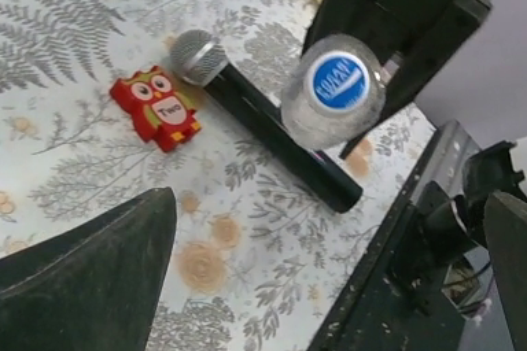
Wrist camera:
Input: Which way is the red owl block from the fingertips, left or right, and how far in cm? Return JSON. Use signs: + is left.
Output: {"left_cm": 14.3}
Input: How far off are the gripper fingertips from the microphone seen at (x=198, y=56) in cm? Return JSON.
Output: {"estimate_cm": 35.9}
Input: Along the gripper's pointing direction, how far is the fingertip plane from the red owl block in cm? Return JSON.
Output: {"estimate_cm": 21.6}
